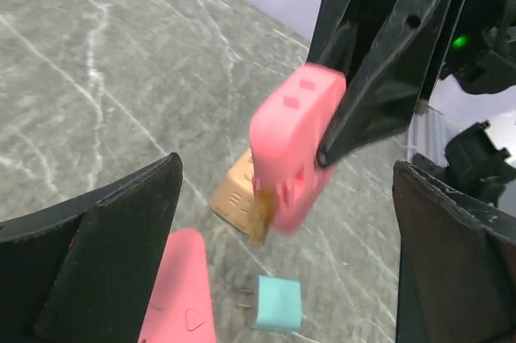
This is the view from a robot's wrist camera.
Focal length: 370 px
At a constant speed, which of the tan socket cube at <233, 196> or the pink block at <288, 125> would the camera reach sooner if heading straight for it?
=> the pink block
Plotting raw top-origin pixel (x, y) centers on a standard y-up chart, which point sits nearer the chart's bottom, the tan socket cube at <233, 196> or the pink block at <288, 125>?
=> the pink block
